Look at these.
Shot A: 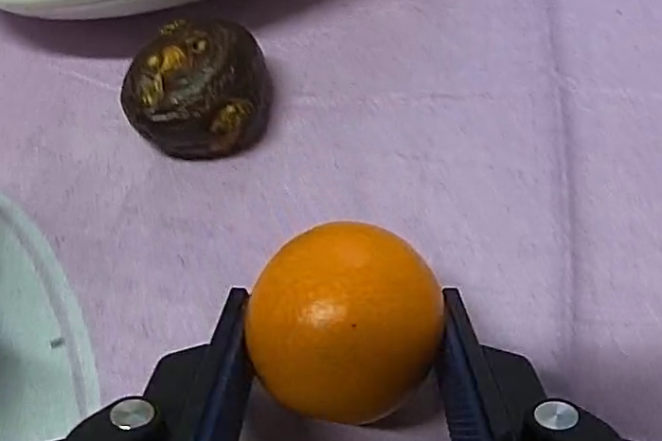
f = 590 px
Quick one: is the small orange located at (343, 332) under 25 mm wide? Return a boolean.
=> False
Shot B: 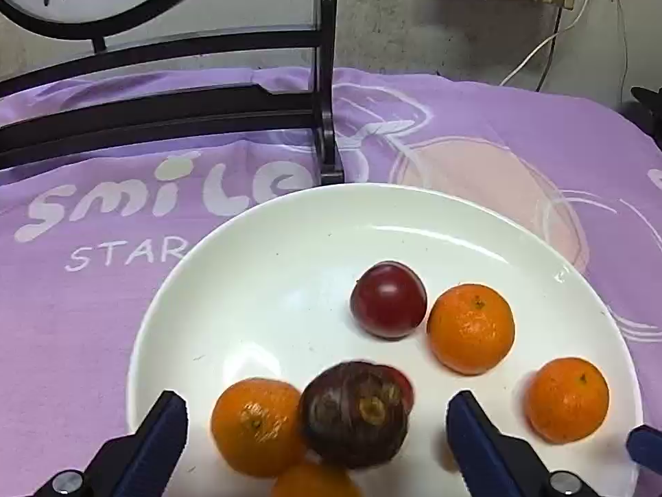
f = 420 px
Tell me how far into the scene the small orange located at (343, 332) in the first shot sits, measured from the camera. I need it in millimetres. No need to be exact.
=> 95
